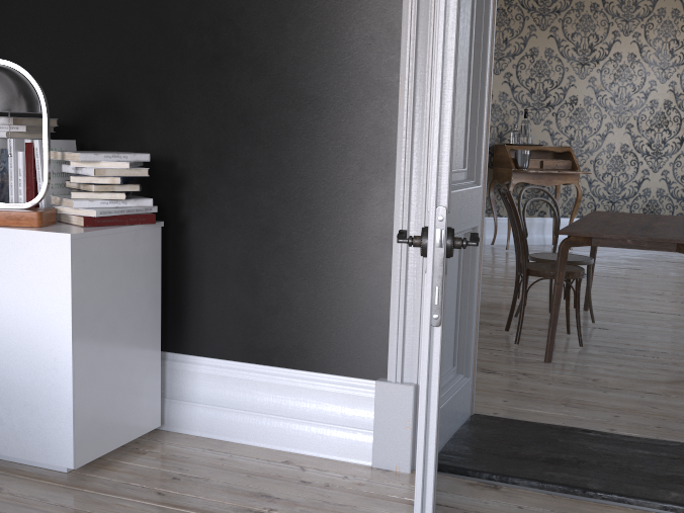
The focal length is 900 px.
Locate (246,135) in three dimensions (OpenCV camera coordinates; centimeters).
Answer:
(-37, -47, 350)

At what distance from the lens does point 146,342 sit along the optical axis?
354 cm

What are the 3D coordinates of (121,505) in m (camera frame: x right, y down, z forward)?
(-0.73, 0.83, 2.99)

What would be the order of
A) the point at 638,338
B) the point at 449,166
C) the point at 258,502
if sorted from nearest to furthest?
the point at 449,166, the point at 258,502, the point at 638,338

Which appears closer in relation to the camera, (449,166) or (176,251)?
(449,166)

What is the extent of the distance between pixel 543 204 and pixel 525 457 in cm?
781

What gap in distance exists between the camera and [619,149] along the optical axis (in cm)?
1109

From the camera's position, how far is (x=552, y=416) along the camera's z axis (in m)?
4.11

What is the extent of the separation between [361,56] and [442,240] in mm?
1319

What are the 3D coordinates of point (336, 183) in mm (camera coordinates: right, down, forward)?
(-21, -274, 3384)

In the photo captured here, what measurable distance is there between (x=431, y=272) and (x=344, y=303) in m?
1.26

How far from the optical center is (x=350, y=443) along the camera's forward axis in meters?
3.44

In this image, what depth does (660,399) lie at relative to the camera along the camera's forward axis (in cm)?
444

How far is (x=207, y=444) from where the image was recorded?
3.60 m

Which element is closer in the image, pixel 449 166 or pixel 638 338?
pixel 449 166

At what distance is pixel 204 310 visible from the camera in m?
3.66

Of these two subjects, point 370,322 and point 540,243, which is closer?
point 370,322

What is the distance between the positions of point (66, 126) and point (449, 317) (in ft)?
5.91

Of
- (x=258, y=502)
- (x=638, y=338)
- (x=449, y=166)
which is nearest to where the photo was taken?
(x=449, y=166)

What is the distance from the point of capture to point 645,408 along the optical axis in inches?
168

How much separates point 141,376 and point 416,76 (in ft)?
5.14

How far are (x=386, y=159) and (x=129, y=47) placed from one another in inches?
46.9

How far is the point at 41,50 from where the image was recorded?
3815 mm
